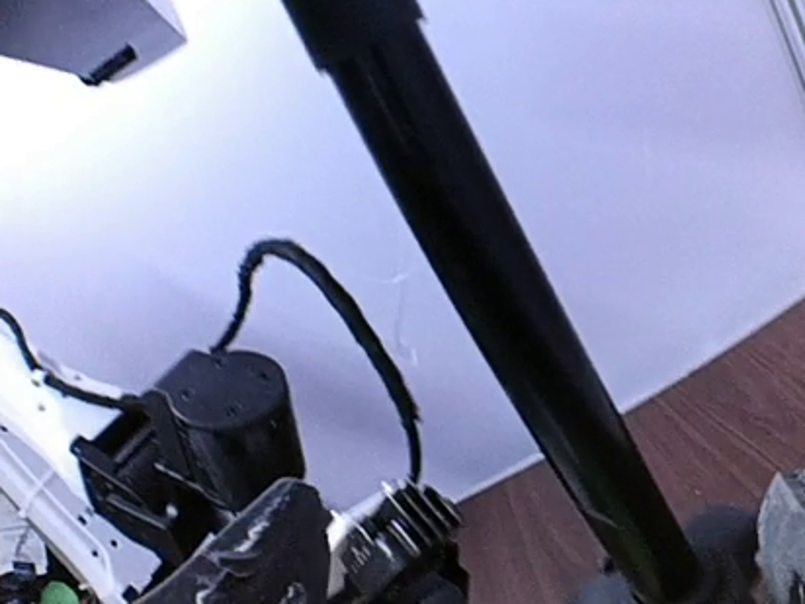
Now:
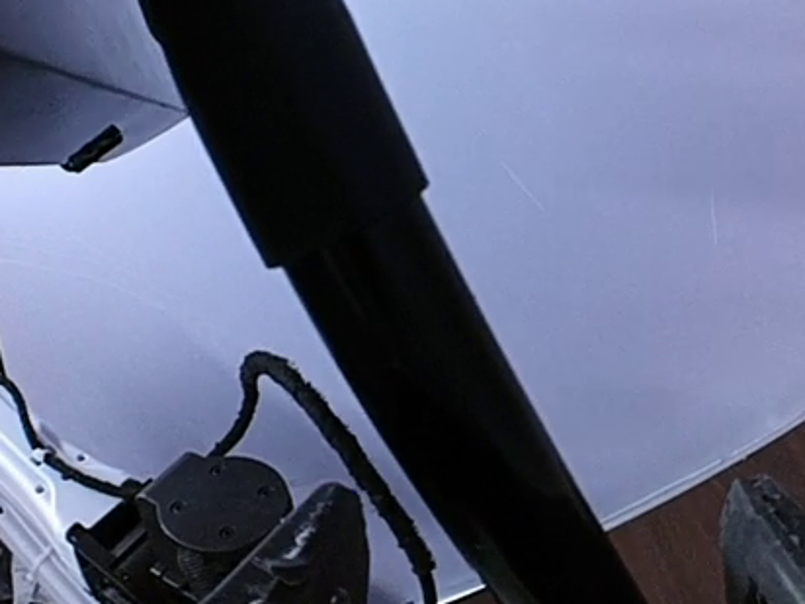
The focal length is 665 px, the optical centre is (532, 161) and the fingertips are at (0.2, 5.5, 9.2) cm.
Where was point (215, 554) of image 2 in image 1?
[225, 430]
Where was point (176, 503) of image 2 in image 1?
[185, 391]
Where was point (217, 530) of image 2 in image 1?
[225, 410]
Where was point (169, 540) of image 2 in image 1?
[180, 424]
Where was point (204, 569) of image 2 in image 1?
[215, 445]
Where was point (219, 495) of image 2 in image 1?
[224, 382]
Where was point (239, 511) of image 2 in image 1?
[243, 393]
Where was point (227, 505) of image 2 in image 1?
[232, 389]
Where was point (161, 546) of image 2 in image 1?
[169, 437]
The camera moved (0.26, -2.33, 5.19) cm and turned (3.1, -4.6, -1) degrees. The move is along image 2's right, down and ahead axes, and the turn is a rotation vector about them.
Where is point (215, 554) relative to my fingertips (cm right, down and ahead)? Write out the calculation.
Same point in image 1: (225, 430)
Lens distortion: too large to triangulate
Estimated depth: about 20.0 cm
Right of the camera: about -11.9 cm
Down from the camera: about 14.8 cm
Offset = (right, down, depth) - fingertips = (-11.9, 14.8, 20.0) - (0.2, 5.5, 9.2) = (-12.1, 9.3, 10.8) cm
Between the fingers? no
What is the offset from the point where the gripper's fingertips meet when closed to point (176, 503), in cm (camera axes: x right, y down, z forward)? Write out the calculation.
Same point in image 1: (185, 391)
Lens distortion: too large to triangulate
Estimated depth: about 21.9 cm
Right of the camera: about -14.5 cm
Down from the camera: about 13.9 cm
Offset = (right, down, depth) - fingertips = (-14.5, 13.9, 21.9) - (0.2, 5.5, 9.2) = (-14.7, 8.4, 12.7) cm
Between the fingers? no
